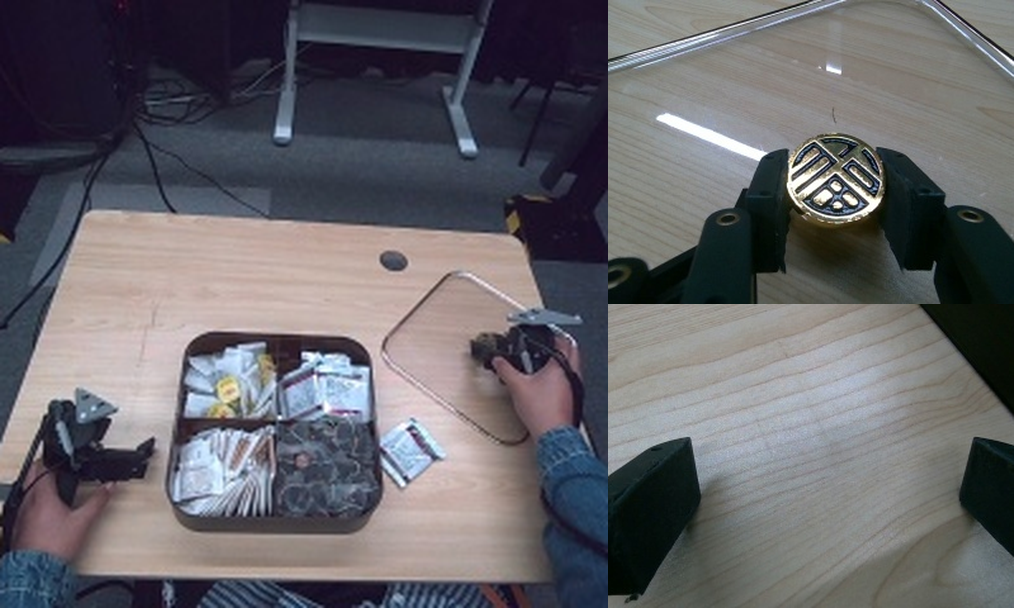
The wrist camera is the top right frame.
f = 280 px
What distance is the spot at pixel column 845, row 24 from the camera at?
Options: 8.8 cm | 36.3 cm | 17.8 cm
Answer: 17.8 cm
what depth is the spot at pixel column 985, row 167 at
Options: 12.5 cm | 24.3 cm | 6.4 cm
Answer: 12.5 cm
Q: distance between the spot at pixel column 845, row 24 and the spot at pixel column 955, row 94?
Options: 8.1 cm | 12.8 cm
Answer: 8.1 cm
